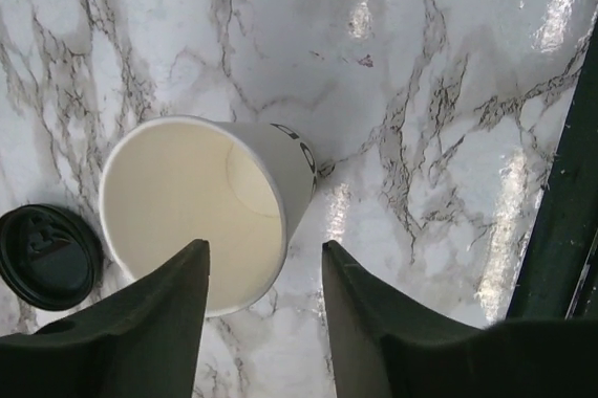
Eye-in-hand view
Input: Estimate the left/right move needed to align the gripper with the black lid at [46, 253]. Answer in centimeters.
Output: left by 19.1 cm
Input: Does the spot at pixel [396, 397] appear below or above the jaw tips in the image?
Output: below
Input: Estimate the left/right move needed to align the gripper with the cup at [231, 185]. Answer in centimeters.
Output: left by 2.9 cm
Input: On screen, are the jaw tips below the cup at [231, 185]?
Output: yes
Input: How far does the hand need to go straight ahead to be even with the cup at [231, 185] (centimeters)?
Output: 10.8 cm
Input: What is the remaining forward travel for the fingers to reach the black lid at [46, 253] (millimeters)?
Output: 102 mm
